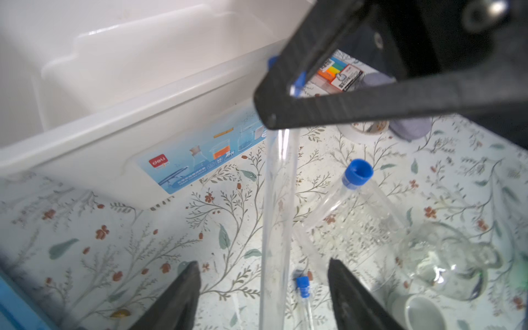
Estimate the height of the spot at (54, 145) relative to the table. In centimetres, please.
~17.1 cm.
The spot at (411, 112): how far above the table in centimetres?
~23.2 cm.
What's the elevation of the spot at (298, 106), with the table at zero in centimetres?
~22.1 cm.
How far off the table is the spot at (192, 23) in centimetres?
~10.2 cm.
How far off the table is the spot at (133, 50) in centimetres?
~9.2 cm.
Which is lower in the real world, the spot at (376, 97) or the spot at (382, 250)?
The spot at (382, 250).
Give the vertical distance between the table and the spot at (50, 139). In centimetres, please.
~17.2 cm.
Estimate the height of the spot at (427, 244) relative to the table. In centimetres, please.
~4.4 cm.
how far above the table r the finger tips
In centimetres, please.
~16.3 cm.
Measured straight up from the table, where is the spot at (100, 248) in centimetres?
~0.0 cm.
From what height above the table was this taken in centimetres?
~26.9 cm.
